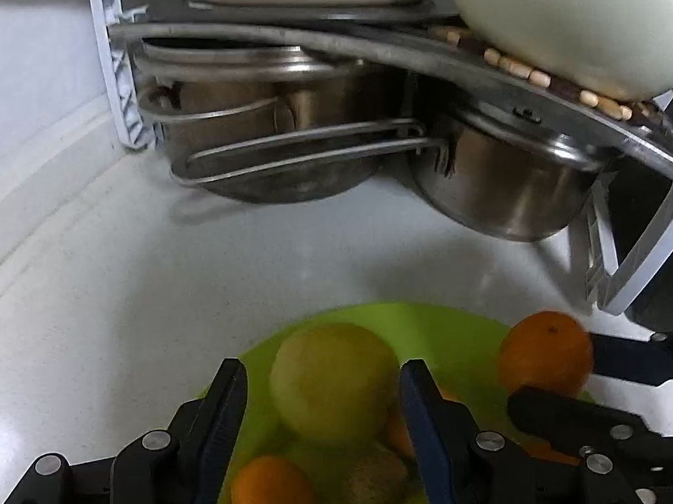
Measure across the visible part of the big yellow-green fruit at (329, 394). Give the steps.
Actual size ≈ 4.9 cm
Edges: (315, 441), (352, 324)
Size in pixels = √((352 − 315)² + (441 − 324)²) = 123 px
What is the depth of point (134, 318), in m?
0.202
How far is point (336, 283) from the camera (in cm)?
22.6
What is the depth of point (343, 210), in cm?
26.8
